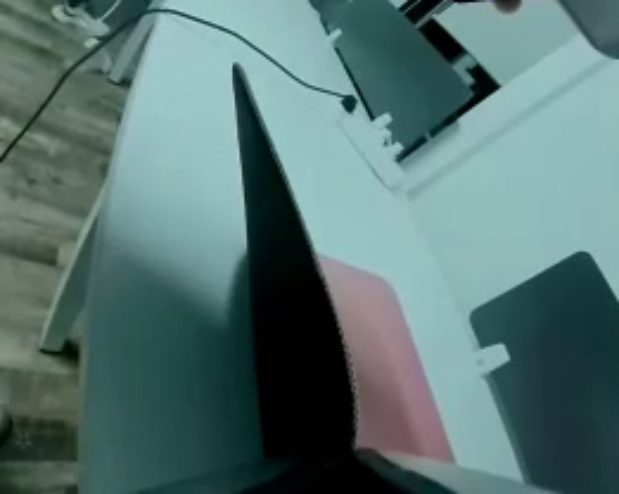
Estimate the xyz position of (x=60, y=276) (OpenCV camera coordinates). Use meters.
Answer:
(-0.662, 0.070, 0.863)

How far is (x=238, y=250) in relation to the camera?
0.305 m

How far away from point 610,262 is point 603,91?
38.3 centimetres

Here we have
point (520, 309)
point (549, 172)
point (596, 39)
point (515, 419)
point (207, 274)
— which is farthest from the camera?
point (549, 172)

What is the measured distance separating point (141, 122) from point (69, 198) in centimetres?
91.1

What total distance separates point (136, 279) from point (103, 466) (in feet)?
0.375

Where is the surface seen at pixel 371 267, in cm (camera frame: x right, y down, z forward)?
(8.1, 2.6, 46.7)

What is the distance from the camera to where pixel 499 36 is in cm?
99.9

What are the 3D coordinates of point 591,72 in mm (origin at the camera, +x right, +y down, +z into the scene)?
(614, -402, 618)

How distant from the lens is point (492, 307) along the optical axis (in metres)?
0.567

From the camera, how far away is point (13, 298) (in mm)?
744

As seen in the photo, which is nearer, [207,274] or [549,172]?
[207,274]

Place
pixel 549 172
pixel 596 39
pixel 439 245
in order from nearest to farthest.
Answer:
pixel 596 39 → pixel 549 172 → pixel 439 245

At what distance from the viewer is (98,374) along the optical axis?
17.5 centimetres

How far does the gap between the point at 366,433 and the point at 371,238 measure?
0.968 feet

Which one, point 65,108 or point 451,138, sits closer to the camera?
point 451,138

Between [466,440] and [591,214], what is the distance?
19.86 inches

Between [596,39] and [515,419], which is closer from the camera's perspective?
[596,39]

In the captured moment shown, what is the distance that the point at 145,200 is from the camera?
262mm

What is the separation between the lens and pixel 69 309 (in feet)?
2.068

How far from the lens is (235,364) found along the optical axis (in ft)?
0.788

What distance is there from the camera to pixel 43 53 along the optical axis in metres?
1.203

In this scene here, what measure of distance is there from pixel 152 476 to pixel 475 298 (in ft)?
2.292
